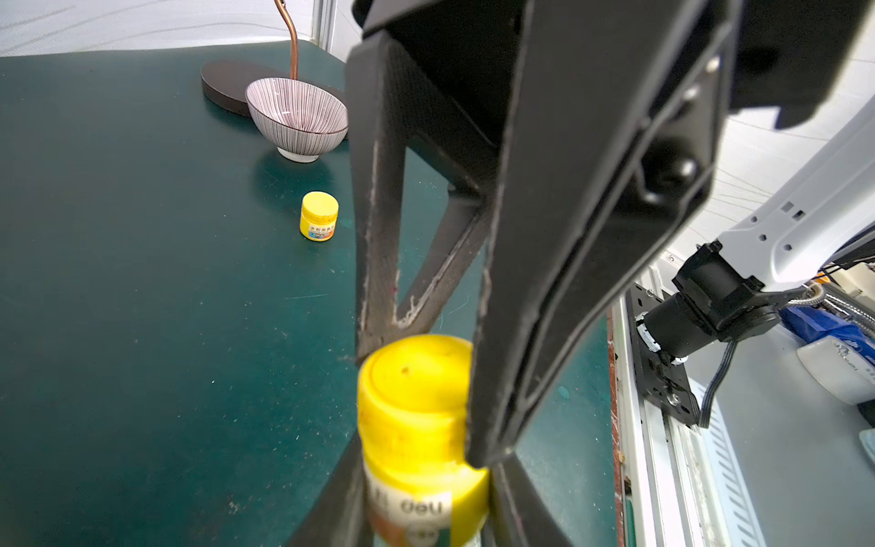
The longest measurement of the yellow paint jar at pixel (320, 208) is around 45 millimetres.
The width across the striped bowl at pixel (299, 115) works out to 114 millimetres.
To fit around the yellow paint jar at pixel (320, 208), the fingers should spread 32 millimetres.
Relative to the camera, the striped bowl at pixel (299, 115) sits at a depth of 387 millimetres.
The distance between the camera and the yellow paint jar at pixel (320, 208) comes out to 289 millimetres.
